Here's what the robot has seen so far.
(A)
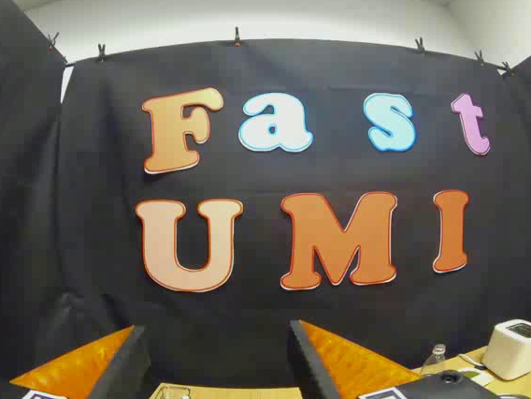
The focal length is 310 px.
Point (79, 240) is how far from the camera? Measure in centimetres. 80.3
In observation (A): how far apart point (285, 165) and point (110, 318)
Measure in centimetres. 76.9
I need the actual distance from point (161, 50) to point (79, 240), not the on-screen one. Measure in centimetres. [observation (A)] 84.3
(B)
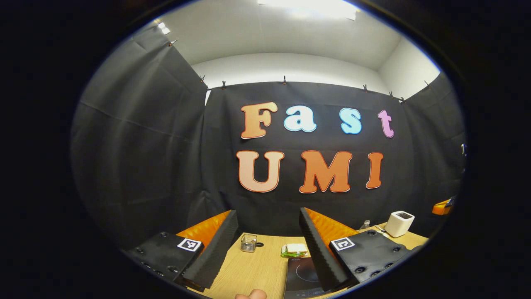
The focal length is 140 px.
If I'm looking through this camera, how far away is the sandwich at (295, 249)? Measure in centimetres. 47.4
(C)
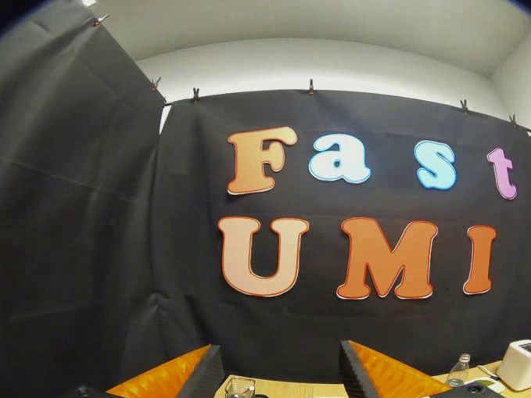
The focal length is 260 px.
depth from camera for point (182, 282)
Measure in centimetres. 86.2
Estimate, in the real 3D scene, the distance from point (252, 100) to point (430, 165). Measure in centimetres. 81.2
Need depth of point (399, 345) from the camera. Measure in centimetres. 63.1
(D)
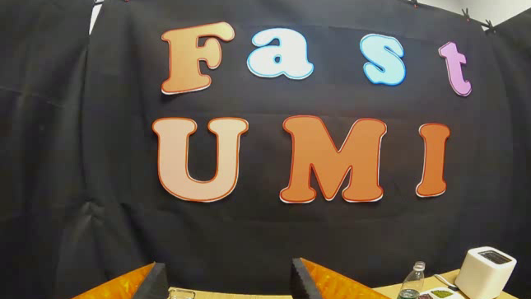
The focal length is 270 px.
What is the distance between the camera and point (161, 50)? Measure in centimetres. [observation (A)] 95.7
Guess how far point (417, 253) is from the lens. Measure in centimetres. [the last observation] 80.6
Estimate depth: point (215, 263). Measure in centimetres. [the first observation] 81.6
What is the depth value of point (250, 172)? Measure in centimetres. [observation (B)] 86.1
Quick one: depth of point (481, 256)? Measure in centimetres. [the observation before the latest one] 65.7
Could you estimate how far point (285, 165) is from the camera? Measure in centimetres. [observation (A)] 86.9
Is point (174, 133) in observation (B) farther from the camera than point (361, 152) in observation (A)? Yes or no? no
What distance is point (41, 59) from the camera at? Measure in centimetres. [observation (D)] 53.2
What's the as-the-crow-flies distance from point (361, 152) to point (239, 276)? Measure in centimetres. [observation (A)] 54.7
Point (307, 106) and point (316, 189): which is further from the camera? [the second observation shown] point (307, 106)
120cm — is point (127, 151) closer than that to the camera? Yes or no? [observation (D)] yes
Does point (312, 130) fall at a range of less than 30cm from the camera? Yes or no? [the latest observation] no
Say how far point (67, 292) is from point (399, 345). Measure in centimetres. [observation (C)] 105.0
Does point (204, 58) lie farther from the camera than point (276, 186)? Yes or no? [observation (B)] yes
